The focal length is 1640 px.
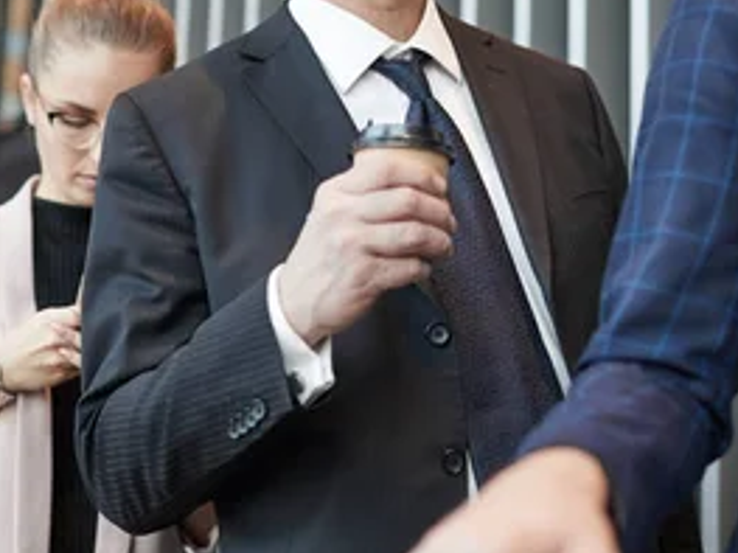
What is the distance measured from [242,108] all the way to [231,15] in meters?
2.13

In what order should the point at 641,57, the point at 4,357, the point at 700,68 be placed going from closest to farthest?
the point at 700,68
the point at 4,357
the point at 641,57

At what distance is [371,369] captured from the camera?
1524 millimetres

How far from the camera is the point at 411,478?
1.49 meters

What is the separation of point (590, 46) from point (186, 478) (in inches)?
54.9

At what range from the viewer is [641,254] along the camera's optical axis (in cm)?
107

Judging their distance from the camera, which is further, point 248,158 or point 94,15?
point 94,15

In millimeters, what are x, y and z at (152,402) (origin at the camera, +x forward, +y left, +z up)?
(1481, 194, -113)

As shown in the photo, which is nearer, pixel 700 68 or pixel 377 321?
pixel 700 68

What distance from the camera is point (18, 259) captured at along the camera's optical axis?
217 cm

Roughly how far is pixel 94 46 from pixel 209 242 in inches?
28.8

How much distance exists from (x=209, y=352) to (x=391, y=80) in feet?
1.33

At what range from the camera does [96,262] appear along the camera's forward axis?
5.33ft

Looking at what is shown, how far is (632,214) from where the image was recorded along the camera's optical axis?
1.10m

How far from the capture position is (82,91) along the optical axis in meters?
2.19

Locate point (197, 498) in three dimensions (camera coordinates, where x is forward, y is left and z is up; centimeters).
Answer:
(152, 16, -20)

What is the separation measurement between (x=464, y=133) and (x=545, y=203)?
0.39 feet

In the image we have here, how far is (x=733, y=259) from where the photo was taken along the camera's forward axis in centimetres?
107

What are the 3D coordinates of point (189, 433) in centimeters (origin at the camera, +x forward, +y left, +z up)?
(145, 16, -14)

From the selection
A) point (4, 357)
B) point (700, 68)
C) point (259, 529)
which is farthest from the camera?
point (4, 357)

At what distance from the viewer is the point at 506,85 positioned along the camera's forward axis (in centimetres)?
176

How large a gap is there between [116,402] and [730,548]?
0.65 metres
